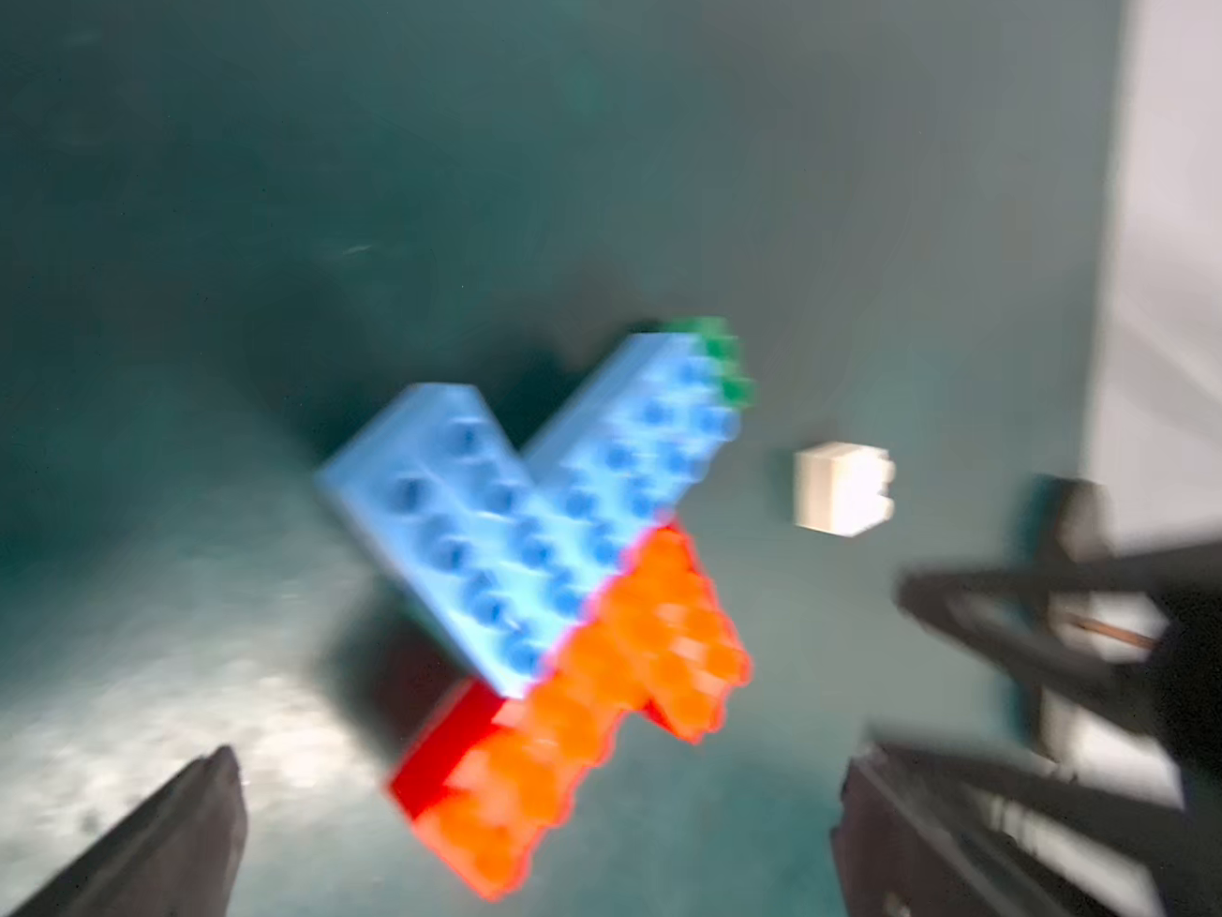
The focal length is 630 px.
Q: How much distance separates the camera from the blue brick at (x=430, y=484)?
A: It's 12.7 centimetres away.
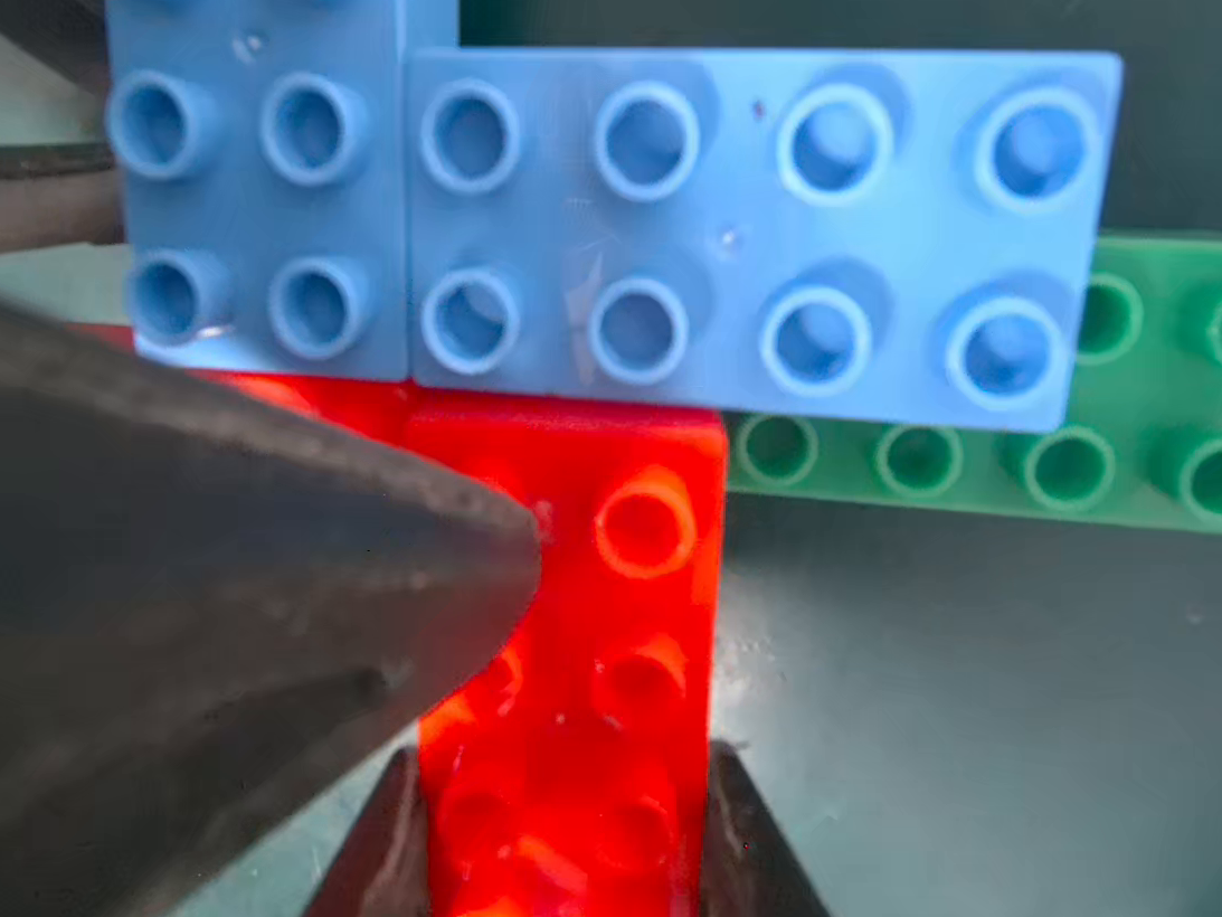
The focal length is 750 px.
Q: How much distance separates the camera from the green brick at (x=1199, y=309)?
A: It's 8.3 centimetres away.
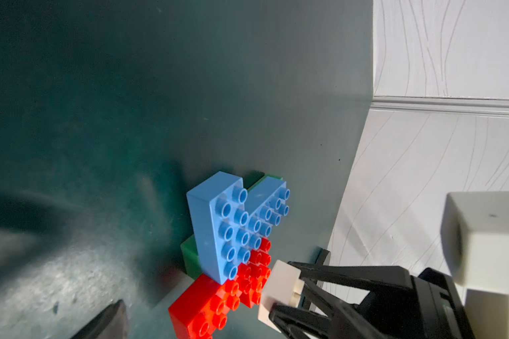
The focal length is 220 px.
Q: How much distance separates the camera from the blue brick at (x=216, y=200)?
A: It's 12.6 centimetres away.
